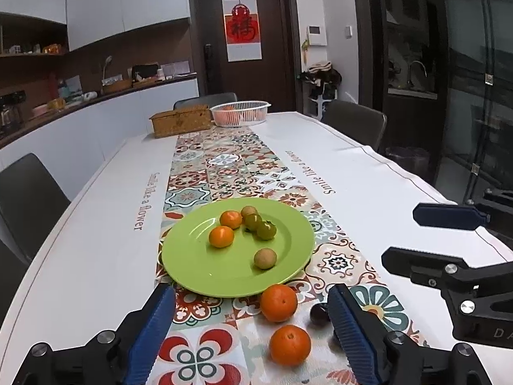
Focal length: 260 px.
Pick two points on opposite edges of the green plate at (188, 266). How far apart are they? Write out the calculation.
True span ≈ 21.2 cm
Edges: (161, 248), (313, 248)
Span in the image = 313 - 161 = 152 px
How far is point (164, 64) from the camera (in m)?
1.773
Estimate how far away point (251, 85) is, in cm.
222.3
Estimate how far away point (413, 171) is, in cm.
193.2
